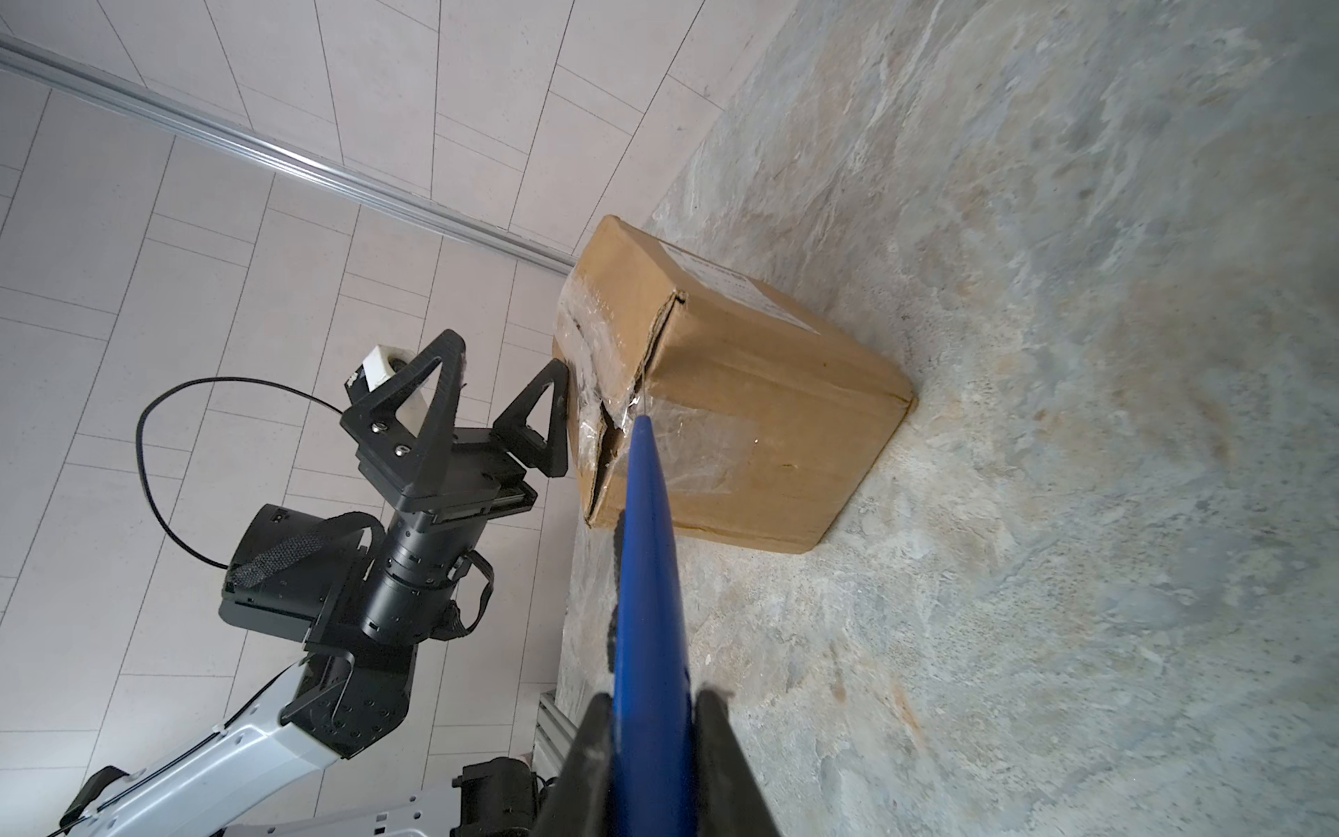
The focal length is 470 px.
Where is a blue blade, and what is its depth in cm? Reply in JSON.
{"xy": [653, 704], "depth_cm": 7.8}
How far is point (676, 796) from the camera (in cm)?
6.3
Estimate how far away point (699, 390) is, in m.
0.221
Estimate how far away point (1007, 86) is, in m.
0.250
